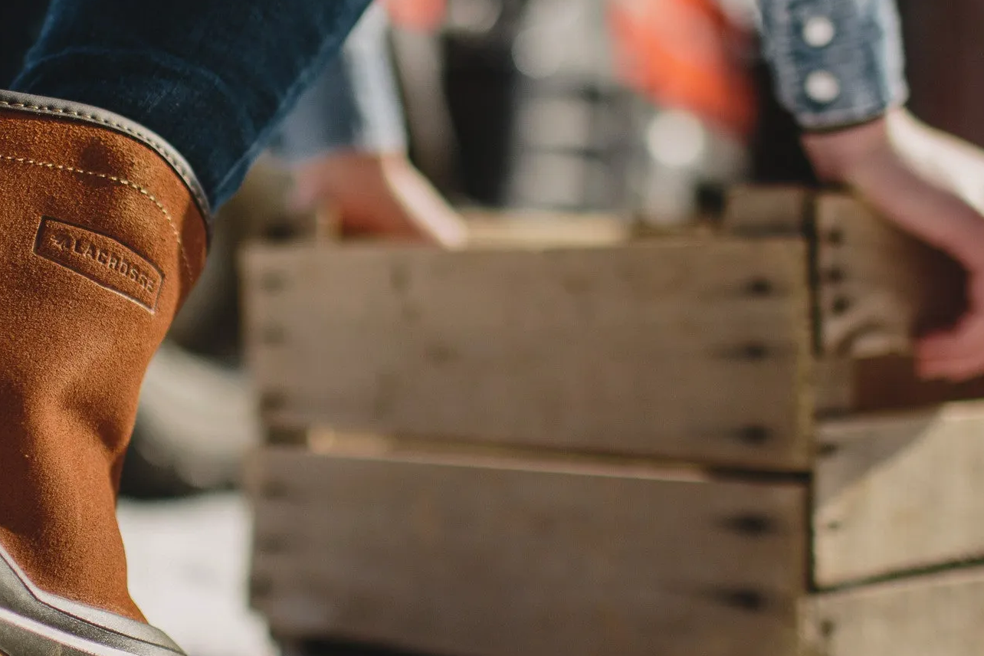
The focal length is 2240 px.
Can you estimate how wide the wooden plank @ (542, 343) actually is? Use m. I'd estimate 0.11 m.
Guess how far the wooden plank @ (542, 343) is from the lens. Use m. 1.27 m.
